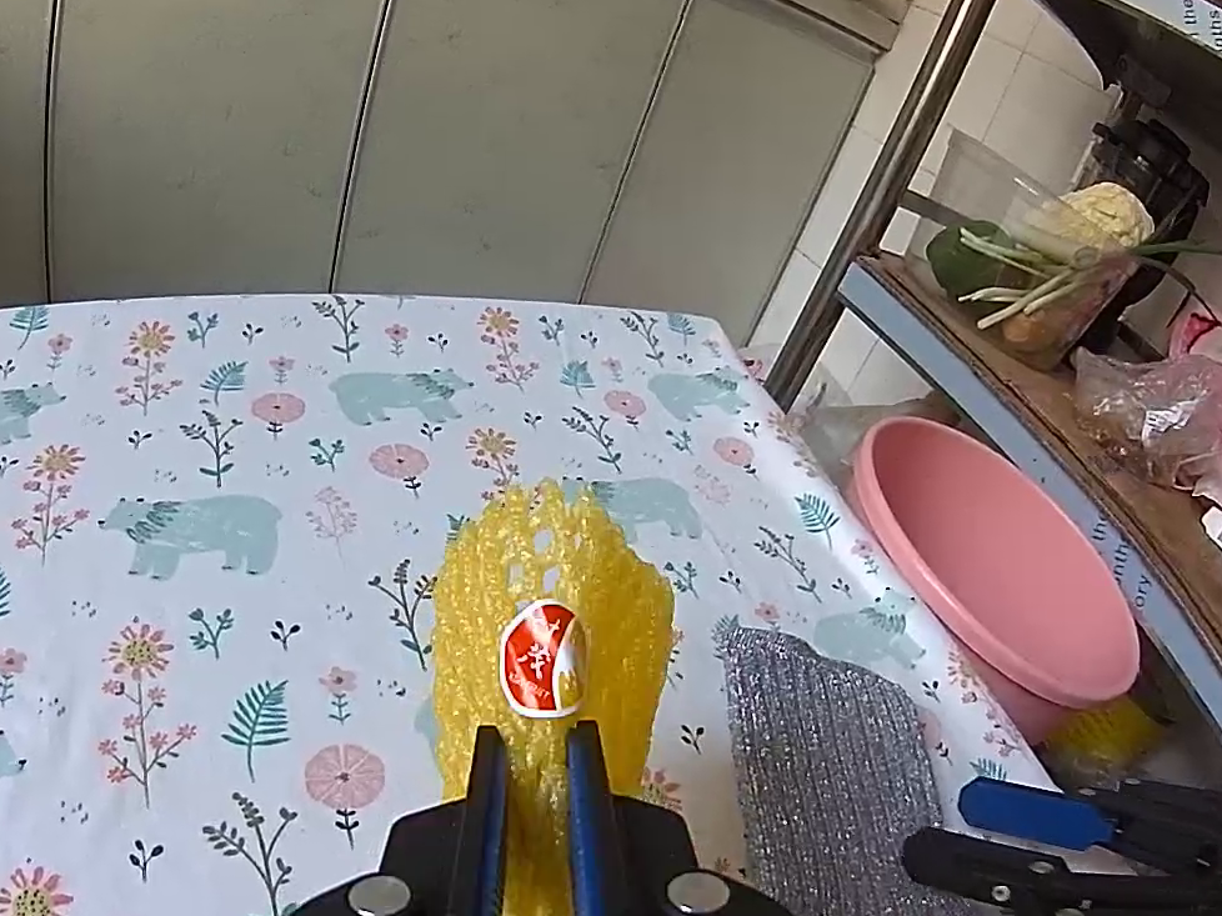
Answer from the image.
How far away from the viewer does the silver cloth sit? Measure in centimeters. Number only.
25.3
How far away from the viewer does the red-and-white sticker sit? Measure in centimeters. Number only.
12.3
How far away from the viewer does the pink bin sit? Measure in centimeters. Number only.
48.7
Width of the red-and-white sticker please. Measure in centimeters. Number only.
1.3
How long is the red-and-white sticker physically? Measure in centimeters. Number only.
1.9
